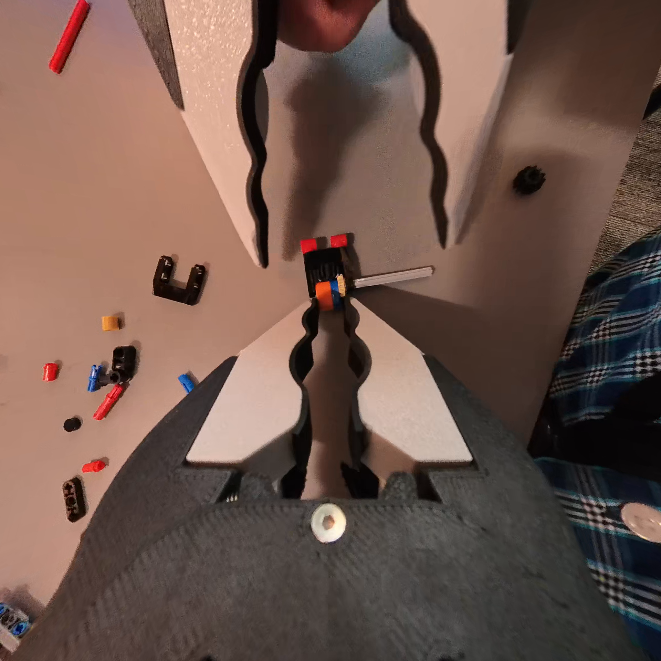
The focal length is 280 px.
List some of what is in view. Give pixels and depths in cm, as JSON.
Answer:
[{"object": "plaid shirt", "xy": [615, 357], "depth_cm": 11.3}, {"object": "small assembly", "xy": [326, 275], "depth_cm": 14.7}, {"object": "grey axle", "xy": [393, 277], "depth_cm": 14.8}, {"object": "table", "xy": [142, 179], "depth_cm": 16.7}]

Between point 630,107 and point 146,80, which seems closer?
point 630,107

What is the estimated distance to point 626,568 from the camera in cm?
8.6

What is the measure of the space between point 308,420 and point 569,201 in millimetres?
175

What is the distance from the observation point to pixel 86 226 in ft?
0.55

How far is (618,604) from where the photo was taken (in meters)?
0.09

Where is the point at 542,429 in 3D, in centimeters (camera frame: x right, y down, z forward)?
(10.7, 5.0, 14.0)

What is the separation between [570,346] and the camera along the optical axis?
0.458 feet

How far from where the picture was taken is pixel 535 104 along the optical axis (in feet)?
0.49

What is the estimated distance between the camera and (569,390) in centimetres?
13.0

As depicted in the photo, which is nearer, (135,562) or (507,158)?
(135,562)

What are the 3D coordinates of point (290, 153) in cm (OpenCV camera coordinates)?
(-2.3, -10.2, 16.0)

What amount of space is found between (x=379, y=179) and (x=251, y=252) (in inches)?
3.32

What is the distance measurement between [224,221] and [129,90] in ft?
0.34

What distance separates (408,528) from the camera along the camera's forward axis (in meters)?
0.05

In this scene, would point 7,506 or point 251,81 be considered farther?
point 7,506

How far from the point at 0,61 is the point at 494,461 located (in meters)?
0.34

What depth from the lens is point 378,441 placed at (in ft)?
0.22
